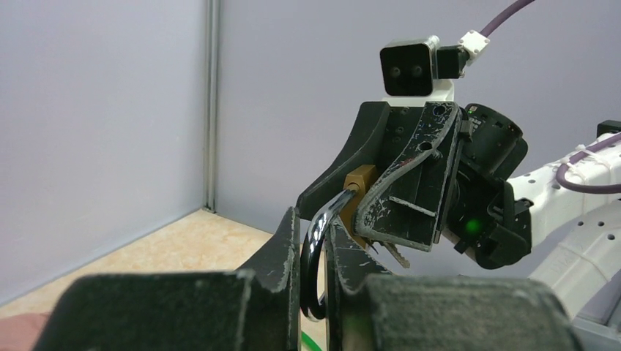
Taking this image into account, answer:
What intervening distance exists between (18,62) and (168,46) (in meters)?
0.300

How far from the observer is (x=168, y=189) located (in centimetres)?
83.9

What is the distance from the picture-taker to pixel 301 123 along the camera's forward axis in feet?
2.648

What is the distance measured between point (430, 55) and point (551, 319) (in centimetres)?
23.3

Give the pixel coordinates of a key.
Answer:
(396, 254)

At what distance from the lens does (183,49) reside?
30.95 inches

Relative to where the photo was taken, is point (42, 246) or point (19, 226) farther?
point (42, 246)

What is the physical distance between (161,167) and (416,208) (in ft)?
2.511

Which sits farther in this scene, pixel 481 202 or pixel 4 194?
pixel 4 194

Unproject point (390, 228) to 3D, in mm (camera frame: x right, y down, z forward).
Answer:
(42, 30, 179)

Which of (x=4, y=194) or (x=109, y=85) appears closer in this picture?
(x=4, y=194)

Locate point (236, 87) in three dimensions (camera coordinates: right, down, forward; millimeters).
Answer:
(-216, -240, 860)

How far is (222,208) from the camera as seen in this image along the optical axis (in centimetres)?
99.5

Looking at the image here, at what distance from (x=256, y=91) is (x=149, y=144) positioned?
0.295 m

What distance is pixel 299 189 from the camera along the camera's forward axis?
86.0 centimetres

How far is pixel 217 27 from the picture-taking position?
83.9 centimetres

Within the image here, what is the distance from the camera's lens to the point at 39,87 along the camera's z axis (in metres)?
0.535

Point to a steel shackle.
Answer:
(316, 245)

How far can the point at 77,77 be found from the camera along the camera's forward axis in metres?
0.586
